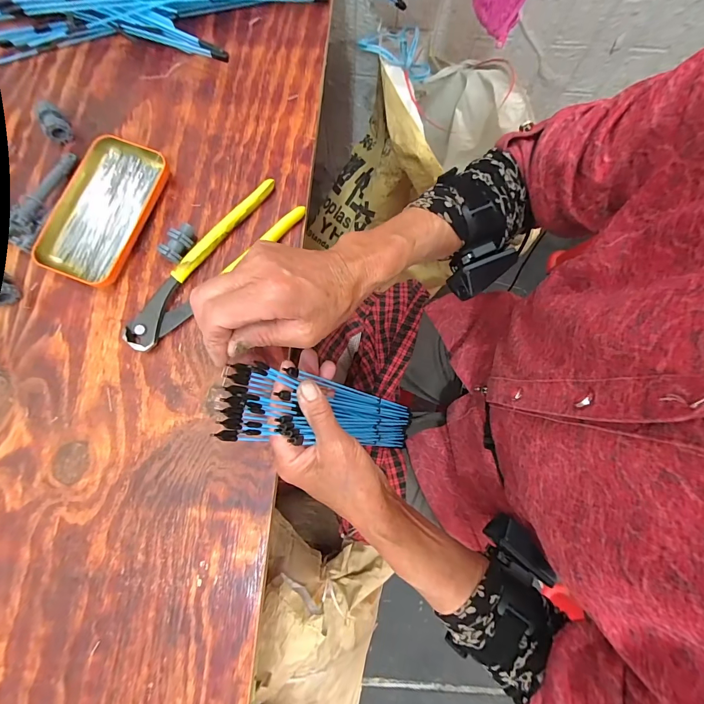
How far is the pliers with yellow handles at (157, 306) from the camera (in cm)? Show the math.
Endpoints: (138, 351), (299, 205)
Actual size ≈ 20.8 cm
Size in the image = sqrt((299 - 138)^2 + (351 - 205)^2) = 217 px
Focal length ≈ 360 px
Depth = focal length * actual size / size in the image = 360 * 20.8 / 217 = 34.5 cm
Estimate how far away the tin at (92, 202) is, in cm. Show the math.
Endpoints: (136, 144), (67, 277)
Actual size ≈ 14.5 cm
Size in the image = sqrt((136 - 67)^2 + (277 - 144)^2) = 150 px
Depth = focal length * actual size / size in the image = 360 * 14.5 / 150 = 34.8 cm
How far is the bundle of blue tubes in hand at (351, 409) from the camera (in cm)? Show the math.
Endpoints: (215, 401), (411, 413)
Actual size ≈ 22.0 cm
Size in the image = sqrt((411 - 215)^2 + (413 - 401)^2) = 196 px
Depth = focal length * actual size / size in the image = 360 * 22.0 / 196 = 40.4 cm
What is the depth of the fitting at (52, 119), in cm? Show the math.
Endpoints: (38, 103), (71, 141)
Actual size ≈ 5.0 cm
Size in the image = sqrt((71 - 38)^2 + (141 - 103)^2) = 50 px
Depth = focal length * actual size / size in the image = 360 * 5.0 / 50 = 36.0 cm
